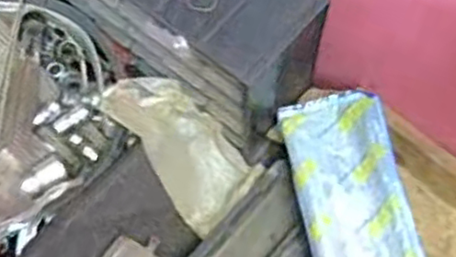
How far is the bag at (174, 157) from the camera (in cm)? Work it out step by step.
Edges: (114, 84), (234, 205)
Physical size ~ 18.4 cm
Apparent size = sqrt((234 - 114)**2 + (205 - 84)**2) = 170 px
Focal length ~ 640 px
Depth = focal length * physical size / apparent size = 640 * 18.4 / 170 = 69.3 cm
